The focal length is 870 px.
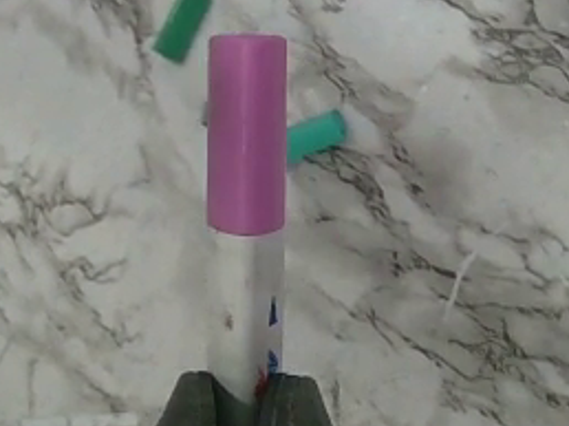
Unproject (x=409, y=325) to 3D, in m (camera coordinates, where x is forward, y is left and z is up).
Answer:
(0.300, -0.043, -0.039)

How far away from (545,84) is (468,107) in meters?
0.027

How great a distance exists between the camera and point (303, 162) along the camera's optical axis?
33.1 cm

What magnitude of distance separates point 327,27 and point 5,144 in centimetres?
16.6

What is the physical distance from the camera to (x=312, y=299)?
0.319 m

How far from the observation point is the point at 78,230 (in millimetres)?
377

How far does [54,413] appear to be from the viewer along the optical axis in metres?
0.367

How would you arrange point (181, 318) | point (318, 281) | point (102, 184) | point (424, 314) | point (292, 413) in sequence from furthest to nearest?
point (102, 184), point (181, 318), point (318, 281), point (424, 314), point (292, 413)

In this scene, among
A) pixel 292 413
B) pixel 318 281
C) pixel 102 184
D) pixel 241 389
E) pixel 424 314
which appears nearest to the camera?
pixel 292 413

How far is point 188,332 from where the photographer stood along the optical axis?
342mm

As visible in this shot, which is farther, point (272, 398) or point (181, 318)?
point (181, 318)

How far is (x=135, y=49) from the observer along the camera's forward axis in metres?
0.379

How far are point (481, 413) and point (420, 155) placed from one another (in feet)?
0.302

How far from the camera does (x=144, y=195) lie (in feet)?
1.192

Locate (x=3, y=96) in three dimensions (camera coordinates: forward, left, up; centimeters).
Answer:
(41.2, 13.2, 5.4)

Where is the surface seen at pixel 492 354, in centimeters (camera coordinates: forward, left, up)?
(28.5, -6.9, -4.7)

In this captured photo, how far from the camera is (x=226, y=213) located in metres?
0.136

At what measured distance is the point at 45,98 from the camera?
1.308 ft

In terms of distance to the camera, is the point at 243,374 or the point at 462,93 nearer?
the point at 243,374

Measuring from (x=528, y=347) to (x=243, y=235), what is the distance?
173 millimetres

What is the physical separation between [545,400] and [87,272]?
0.197 m

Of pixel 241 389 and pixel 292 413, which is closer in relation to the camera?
pixel 292 413

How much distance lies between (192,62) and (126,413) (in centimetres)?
14.6
